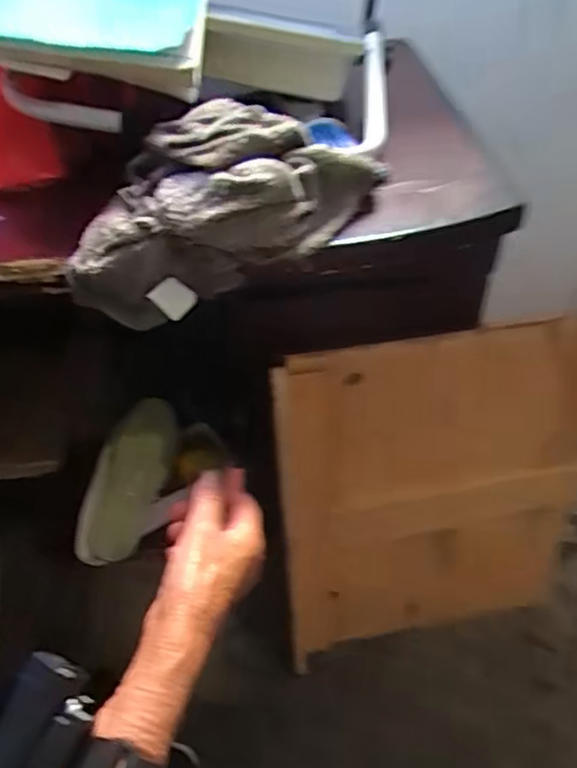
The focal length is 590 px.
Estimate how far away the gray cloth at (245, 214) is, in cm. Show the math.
Opposite edges: (74, 300), (373, 159)
True size: about 24.8 cm
Size in pixels = sqrt((373 - 74)^2 + (300 - 159)^2) = 331 px
Depth = focal length * true size / size in pixels = 590 * 24.8 / 331 = 44.2 cm
